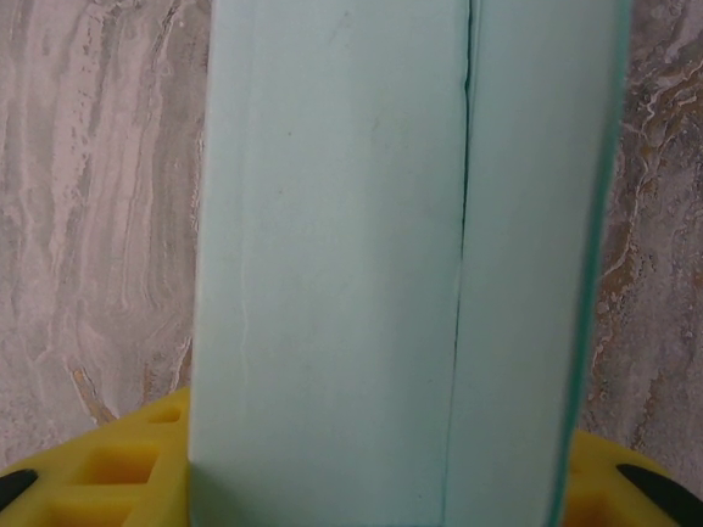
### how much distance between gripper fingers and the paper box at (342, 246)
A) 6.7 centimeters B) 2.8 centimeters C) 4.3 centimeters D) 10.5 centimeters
C

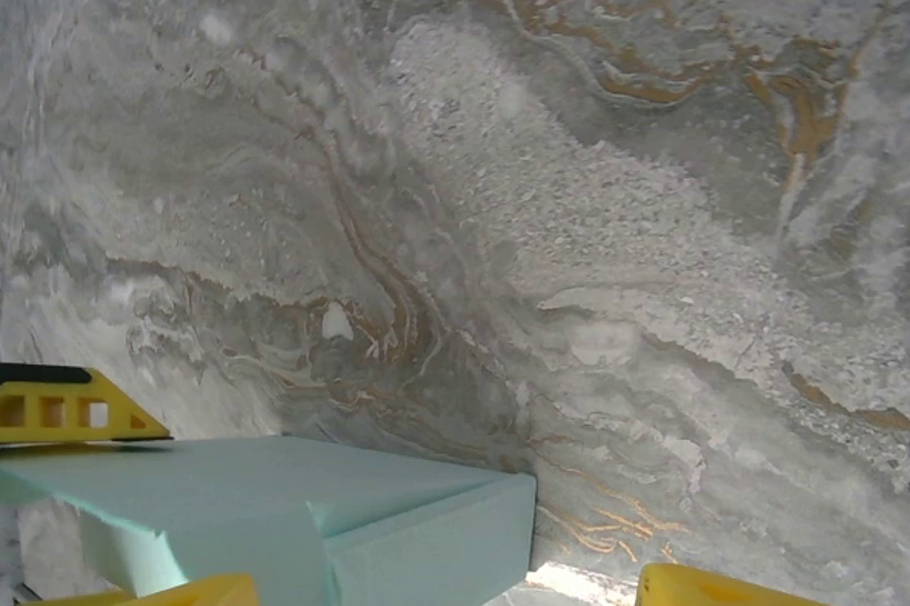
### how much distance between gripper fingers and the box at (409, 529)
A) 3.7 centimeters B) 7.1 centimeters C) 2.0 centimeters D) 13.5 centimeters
B

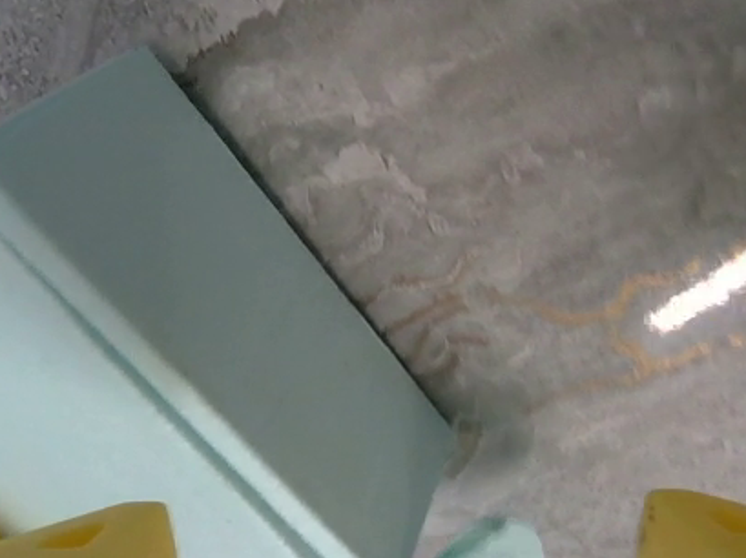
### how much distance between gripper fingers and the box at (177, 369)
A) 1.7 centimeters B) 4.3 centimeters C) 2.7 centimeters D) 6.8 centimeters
B

